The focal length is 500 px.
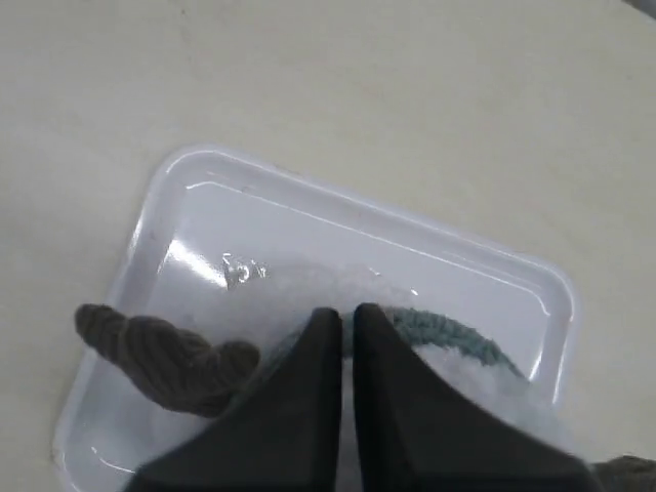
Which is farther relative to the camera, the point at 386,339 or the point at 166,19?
the point at 166,19

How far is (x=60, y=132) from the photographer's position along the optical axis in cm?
28.1

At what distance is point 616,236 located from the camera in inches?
13.29

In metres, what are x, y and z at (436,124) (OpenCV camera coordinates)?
(0.069, -0.064, 0.320)

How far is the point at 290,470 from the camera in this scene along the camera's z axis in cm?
5.4

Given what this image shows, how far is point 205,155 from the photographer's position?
292 mm

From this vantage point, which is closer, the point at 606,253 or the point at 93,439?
the point at 93,439

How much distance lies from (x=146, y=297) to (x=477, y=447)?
0.251m

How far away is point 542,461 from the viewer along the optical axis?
0.181 feet

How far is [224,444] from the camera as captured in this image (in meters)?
0.063

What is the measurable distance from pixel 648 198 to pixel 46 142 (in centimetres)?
37.7

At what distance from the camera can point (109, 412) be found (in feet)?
0.896

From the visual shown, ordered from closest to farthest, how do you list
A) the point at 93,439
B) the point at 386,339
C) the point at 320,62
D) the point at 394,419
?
the point at 394,419
the point at 386,339
the point at 93,439
the point at 320,62

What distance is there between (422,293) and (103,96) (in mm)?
218

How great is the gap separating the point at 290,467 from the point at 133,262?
0.813 ft

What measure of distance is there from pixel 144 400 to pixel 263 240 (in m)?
0.108

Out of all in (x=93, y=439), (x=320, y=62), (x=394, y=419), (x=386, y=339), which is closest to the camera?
(x=394, y=419)

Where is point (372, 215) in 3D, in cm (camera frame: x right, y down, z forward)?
(2.8, -0.6, 30.7)

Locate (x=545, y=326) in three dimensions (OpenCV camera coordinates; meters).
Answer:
(0.139, 0.065, 0.324)

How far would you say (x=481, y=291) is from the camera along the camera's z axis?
32.0 centimetres

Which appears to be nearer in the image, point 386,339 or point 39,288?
point 386,339

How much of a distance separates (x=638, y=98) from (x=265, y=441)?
0.378 metres

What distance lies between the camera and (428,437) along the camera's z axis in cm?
6.3
